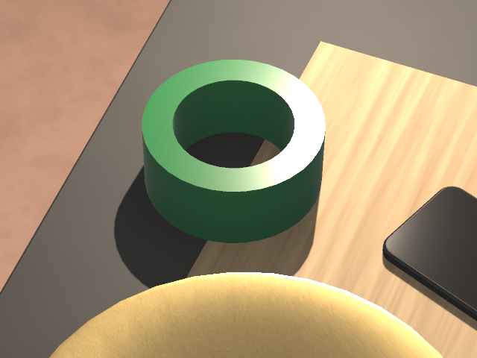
### Tell which is farther away: pixel (255,126) or pixel (80,140).
pixel (80,140)

### Which has more distance from the camera: pixel (113,153) or pixel (51,112)?
pixel (51,112)

### At what distance from the camera does pixel (74,250) appear (meters)? Digits only.
0.971

### Please report the distance between the lens and pixel (255,239). Use meters. Digits only.
0.975

### Give me the range from the camera to pixel (1,71). Use meters. Digits only.
2.063

### Can you measure pixel (74,250) to pixel (113,153) (meters)? Digits only.
0.085

